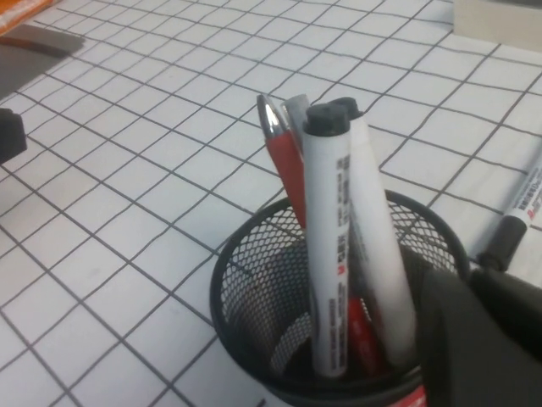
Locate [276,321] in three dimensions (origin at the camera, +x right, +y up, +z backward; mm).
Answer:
(5, -50, -226)

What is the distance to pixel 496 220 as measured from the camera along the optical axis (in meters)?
0.304

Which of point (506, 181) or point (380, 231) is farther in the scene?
point (506, 181)

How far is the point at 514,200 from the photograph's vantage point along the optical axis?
29.9 centimetres

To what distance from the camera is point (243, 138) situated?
427mm

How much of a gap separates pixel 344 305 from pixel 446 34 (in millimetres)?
367

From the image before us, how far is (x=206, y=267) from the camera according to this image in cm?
33.1

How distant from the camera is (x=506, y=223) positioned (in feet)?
0.940

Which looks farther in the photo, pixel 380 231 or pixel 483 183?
pixel 483 183

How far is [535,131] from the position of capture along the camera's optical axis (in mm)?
350

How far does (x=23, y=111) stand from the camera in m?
0.553

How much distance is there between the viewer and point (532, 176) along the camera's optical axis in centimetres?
30.5

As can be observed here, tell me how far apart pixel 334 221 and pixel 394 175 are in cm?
19.5

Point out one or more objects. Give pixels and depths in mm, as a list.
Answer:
- pen holder (254, 297): 216 mm
- red pen (284, 161): 196 mm
- white marker (326, 237): 173 mm

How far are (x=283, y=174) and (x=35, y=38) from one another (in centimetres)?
62.6

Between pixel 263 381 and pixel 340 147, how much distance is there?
8.3cm

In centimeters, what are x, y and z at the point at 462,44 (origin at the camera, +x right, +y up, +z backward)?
(17.2, 14.3, -44.7)

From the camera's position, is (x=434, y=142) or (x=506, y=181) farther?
(x=434, y=142)
